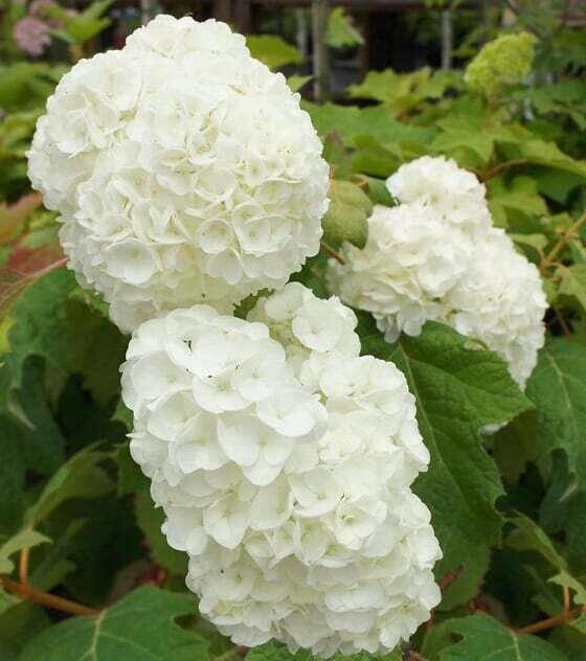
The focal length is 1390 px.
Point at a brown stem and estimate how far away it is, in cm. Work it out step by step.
Pixel: (551, 621)
Opposite edges: (517, 633), (585, 609)
Size in pixels = sqrt((585 - 517)^2 + (633 - 609)^2) = 72 px
True size: about 4.7 cm
Distance from the camera = focal length * true size / size in pixels = 1390 * 4.7 / 72 = 90.7 cm
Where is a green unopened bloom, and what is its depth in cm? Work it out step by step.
Pixel: (501, 63)
Opposite edges: (471, 86), (535, 38)
Size in pixels = sqrt((535 - 471)^2 + (86 - 38)^2) = 80 px
True size: about 6.8 cm
Distance from the camera = focal length * true size / size in pixels = 1390 * 6.8 / 80 = 118.2 cm
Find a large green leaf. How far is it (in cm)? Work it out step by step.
Pixel: (455, 430)
Opposite edges: (438, 323), (461, 560)
Size in pixels = sqrt((461 - 438)^2 + (560 - 323)^2) = 238 px
True size: about 14.6 cm
Distance from the camera = focal length * true size / size in pixels = 1390 * 14.6 / 238 = 85.3 cm
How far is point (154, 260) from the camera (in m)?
0.73
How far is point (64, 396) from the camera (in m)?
1.17
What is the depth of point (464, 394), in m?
0.86
